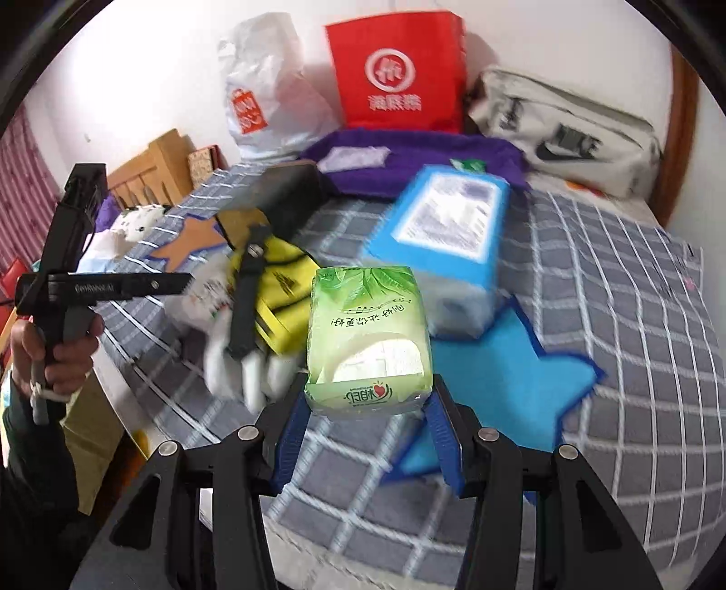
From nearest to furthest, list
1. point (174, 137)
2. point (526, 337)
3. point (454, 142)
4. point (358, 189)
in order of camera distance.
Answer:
point (526, 337) < point (358, 189) < point (454, 142) < point (174, 137)

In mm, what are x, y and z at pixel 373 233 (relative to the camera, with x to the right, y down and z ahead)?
(5, -81, 292)

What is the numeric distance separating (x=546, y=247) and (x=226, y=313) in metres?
0.305

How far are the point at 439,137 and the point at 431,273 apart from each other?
1.213 feet

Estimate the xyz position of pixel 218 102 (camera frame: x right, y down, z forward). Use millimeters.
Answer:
(-466, -638, 593)

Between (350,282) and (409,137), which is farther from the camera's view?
(409,137)

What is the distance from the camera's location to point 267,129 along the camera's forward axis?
1.448 feet

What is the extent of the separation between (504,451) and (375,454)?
0.107 meters

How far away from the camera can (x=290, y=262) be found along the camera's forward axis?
23.3cm

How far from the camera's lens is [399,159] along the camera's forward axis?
408mm

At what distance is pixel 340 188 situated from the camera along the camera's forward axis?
12.99 inches

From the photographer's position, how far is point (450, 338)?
0.652 ft

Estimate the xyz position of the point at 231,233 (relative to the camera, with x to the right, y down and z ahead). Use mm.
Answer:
(-159, -87, 286)

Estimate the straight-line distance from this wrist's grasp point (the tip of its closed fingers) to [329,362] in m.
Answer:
0.031

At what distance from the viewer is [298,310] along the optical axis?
0.192 metres

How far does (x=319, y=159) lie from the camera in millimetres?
427

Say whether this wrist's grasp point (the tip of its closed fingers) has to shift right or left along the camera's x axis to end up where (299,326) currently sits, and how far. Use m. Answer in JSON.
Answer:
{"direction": "left", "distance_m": 0.048}

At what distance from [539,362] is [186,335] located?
30.9 cm

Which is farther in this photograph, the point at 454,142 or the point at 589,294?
the point at 454,142

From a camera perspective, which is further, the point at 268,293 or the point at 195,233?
the point at 195,233

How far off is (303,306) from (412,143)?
390 mm

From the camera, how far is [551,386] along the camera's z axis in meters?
0.154

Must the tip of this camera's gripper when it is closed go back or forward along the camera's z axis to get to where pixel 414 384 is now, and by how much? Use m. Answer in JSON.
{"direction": "back", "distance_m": 0.027}

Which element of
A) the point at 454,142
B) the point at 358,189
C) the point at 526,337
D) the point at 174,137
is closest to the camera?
the point at 526,337

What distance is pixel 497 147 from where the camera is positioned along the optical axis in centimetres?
36.7

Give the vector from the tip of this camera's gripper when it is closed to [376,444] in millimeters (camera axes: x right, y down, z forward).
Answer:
(4, 48, 30)

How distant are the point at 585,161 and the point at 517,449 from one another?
47.8cm
